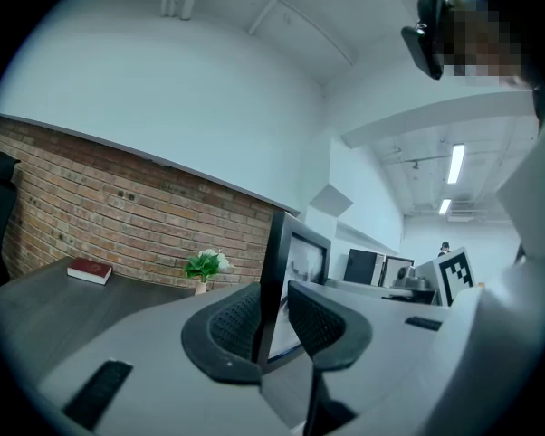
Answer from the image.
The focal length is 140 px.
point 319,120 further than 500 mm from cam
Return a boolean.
True
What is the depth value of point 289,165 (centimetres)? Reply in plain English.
The range from the camera to point 289,165 is 95.5 cm.
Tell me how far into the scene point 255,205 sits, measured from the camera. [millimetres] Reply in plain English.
The distance from the camera to point 255,205 is 963 mm.
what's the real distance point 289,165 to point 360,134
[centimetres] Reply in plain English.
Between point 289,165 and point 360,134, the distance is 67.5 cm.
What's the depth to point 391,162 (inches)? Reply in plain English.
The estimated depth of point 391,162 from the camera is 81.1 in.
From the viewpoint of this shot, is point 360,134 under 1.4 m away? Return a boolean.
True
